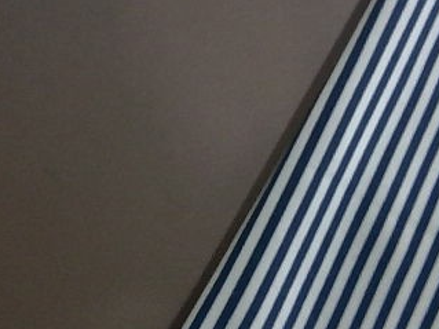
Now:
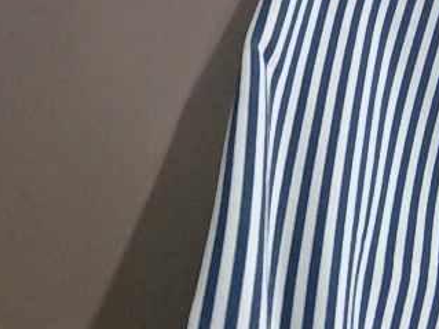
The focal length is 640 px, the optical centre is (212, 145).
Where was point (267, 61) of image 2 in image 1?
moved
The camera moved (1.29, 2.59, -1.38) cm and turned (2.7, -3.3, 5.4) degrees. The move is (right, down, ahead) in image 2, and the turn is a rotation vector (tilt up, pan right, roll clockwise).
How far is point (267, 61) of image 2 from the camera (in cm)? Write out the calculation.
Match in image 1: it moved, so can't triangulate
Estimated depth: about 22.9 cm
